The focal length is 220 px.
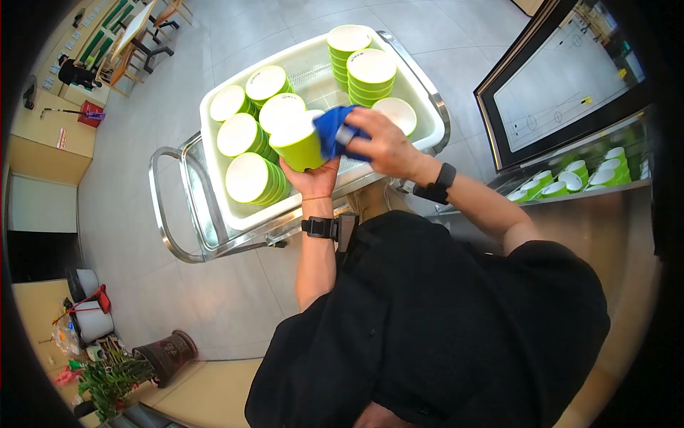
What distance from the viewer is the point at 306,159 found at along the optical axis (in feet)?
1.17

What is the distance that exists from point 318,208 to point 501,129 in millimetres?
1199

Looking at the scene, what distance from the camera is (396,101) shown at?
453 millimetres

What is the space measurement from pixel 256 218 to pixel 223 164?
0.516ft

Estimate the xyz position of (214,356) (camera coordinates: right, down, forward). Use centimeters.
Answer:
(-93.9, 116.0, 121.1)

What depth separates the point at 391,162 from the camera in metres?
0.31

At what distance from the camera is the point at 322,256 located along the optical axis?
0.38m

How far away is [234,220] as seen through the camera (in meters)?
0.46

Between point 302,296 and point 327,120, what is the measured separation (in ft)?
0.98

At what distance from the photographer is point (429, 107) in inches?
16.82

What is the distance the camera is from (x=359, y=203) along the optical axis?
1.984 ft

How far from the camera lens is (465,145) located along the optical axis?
120.2cm

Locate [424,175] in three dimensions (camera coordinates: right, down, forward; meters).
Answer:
(0.139, -0.048, 0.317)

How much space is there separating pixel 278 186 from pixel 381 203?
265 millimetres

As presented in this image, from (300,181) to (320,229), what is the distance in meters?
0.09

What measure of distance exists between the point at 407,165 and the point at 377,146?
0.06 m

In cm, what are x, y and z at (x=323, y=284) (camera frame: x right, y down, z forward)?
(-2.1, 13.7, 36.9)

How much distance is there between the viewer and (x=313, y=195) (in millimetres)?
383
